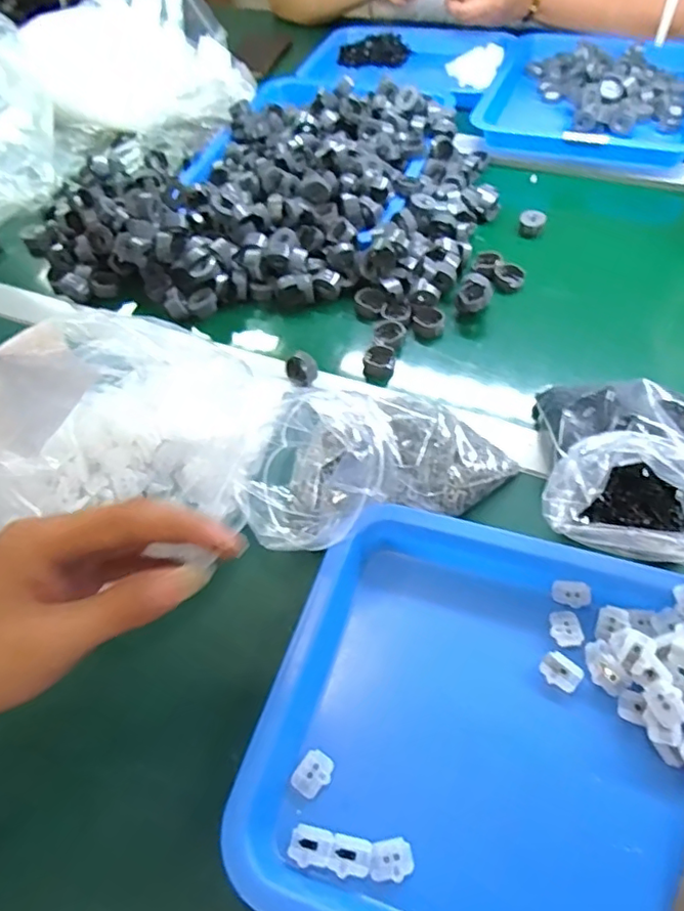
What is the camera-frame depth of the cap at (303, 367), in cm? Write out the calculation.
Edges: (301, 351), (301, 387)
True size across the line of sight ≈ 2.9 cm
Size in pixels = 387 − 351 = 36 px
Focal length ≈ 600 px
Distance = focal length × true size / size in pixels = 600 × 2.9 / 36 = 48.3 cm
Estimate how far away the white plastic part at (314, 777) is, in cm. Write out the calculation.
Edges: (327, 755), (298, 794)
True size across the line of sight ≈ 2.6 cm
Size in pixels = √((327 − 298)² + (794 − 755)²) = 49 px
Distance = focal length × true size / size in pixels = 600 × 2.6 / 49 = 31.8 cm
